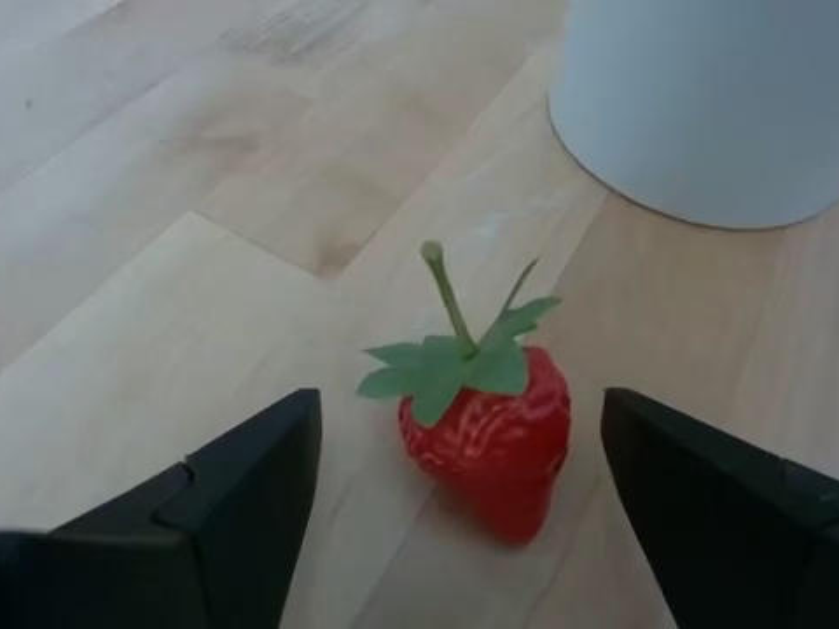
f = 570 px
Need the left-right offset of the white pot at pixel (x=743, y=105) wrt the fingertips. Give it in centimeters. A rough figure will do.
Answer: right 6 cm
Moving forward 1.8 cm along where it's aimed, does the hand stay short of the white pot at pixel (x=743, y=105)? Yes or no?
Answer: yes
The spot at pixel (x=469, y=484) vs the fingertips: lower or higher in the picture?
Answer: lower
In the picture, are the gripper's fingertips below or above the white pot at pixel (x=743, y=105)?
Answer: below
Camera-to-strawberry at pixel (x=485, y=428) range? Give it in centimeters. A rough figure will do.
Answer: 9 cm
